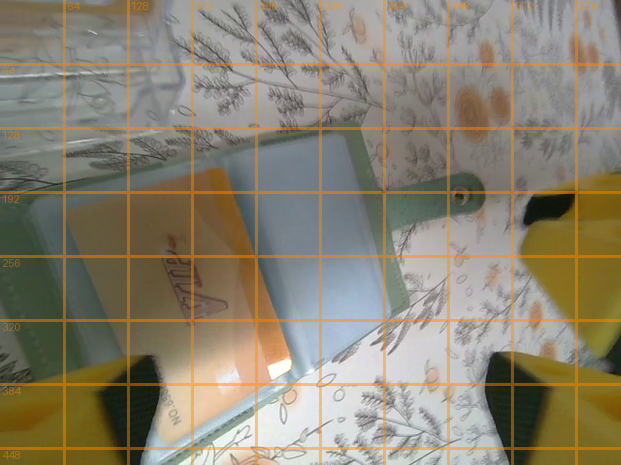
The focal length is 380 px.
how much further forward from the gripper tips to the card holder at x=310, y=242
About 80mm.
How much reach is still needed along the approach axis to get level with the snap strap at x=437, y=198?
141mm more.
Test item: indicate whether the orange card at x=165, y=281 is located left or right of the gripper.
Looks like left.
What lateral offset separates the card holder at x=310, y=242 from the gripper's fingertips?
Approximately 3mm to the left.
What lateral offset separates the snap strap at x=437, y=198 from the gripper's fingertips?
Roughly 71mm to the right for the snap strap at x=437, y=198.
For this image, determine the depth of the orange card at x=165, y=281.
132mm or so.
